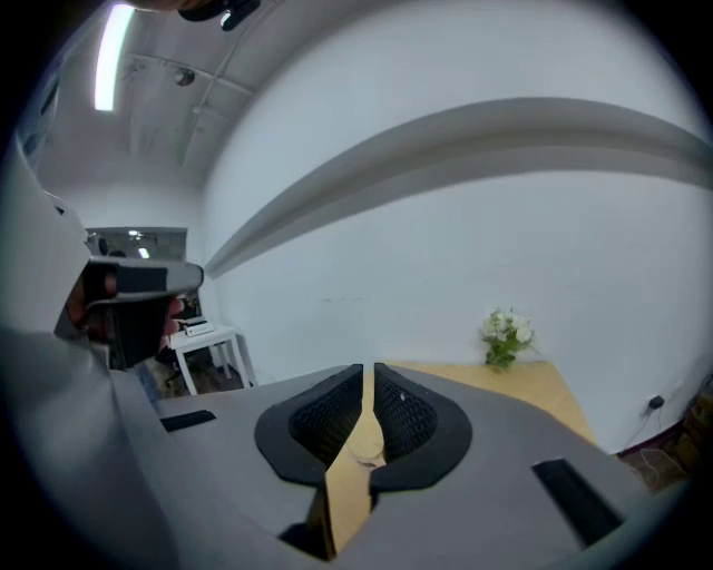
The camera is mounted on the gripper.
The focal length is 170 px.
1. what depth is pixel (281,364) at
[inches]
40.7 in
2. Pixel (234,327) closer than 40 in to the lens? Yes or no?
no
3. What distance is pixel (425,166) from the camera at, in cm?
46.8 cm
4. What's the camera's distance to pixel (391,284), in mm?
572 mm
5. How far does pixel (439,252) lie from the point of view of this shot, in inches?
18.9 in
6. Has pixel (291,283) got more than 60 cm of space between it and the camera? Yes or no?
yes
